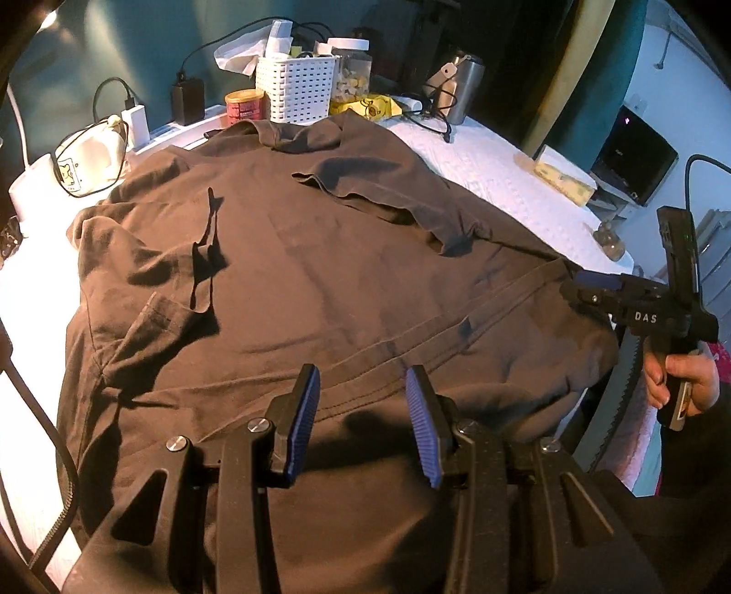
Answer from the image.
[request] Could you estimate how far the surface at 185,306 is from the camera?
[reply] 15.5 centimeters
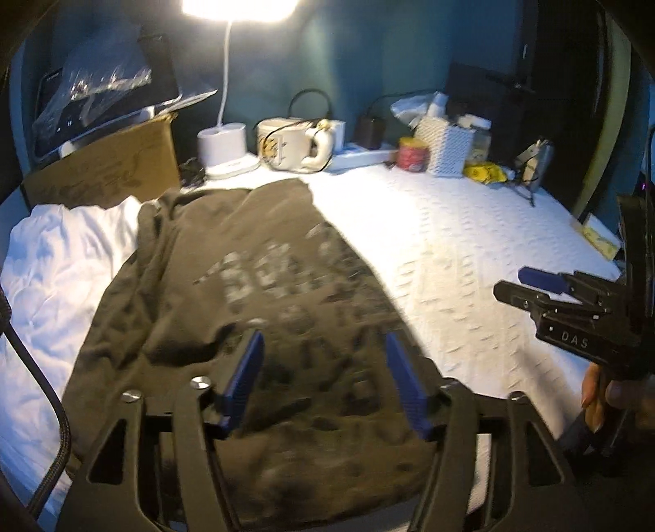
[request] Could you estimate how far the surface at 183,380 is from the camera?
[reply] 13.8 centimeters
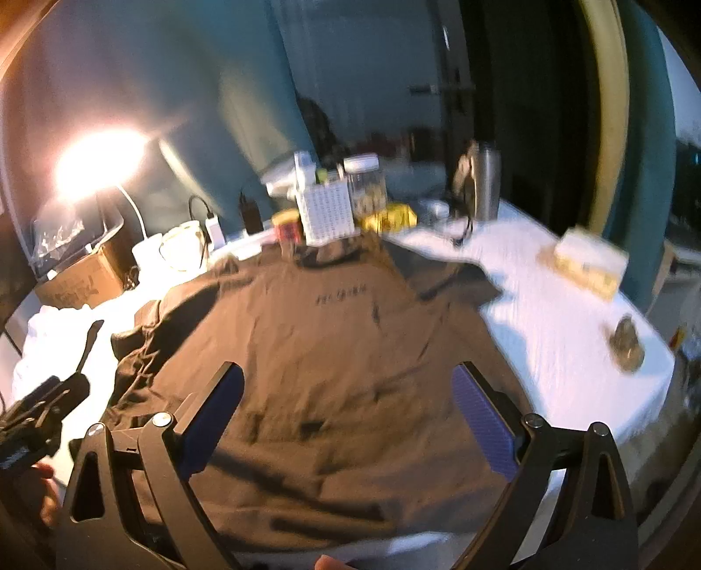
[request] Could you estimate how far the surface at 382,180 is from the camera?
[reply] 47.8 centimeters
